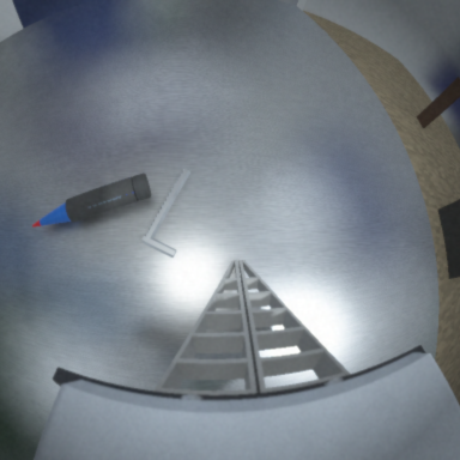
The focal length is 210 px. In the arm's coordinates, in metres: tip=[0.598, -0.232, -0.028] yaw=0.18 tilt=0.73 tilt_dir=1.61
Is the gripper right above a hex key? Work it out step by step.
Hex key: at (161, 217)
Going straight down, the gripper lands at: (237, 263)
Gap right in the picture ≈ -0.045 m
Gap up in the picture ≈ 0.026 m
Picture right, in the arm's axes = (cos(yaw), sin(yaw)) = (cos(0.18), sin(0.18)) = (0.984, 0.179)
Picture up, in the arm's axes = (-sin(yaw), cos(yaw)) = (-0.179, 0.984)
Move = gap right × picture right + gap up × picture up = -0.045 × (0.984, 0.179) + 0.026 × (-0.179, 0.984) = (-0.049, 0.018) m
Goal = tip + move = (0.598, -0.232) + (-0.049, 0.018) = (0.549, -0.214) m
Distance to move = √((-0.049)² + 0.018²) = 0.052 m
Lined up (within 0.02 m)? 0.052 ≥ 0.02, so no
